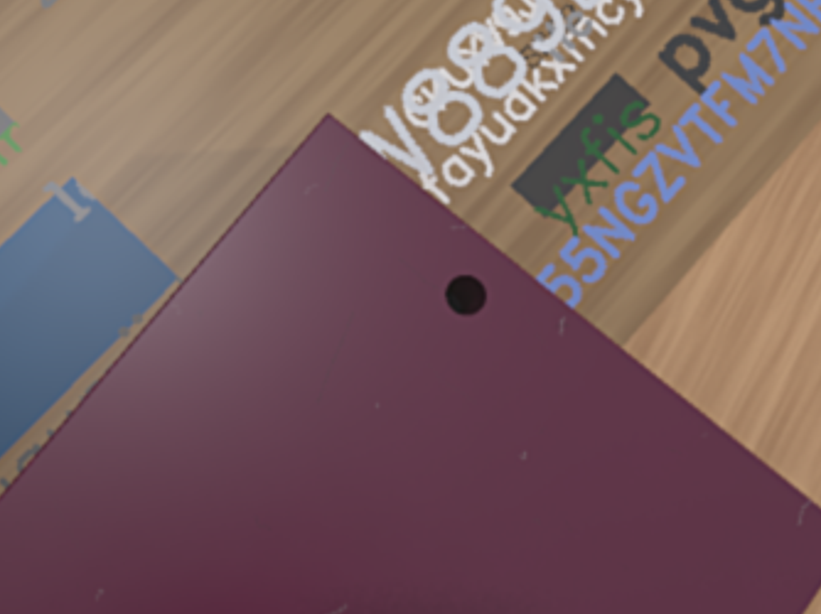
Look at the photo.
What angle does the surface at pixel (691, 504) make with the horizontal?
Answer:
About 0°
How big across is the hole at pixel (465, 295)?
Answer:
About 0.6 cm
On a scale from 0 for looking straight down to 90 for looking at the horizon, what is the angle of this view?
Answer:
About 12°
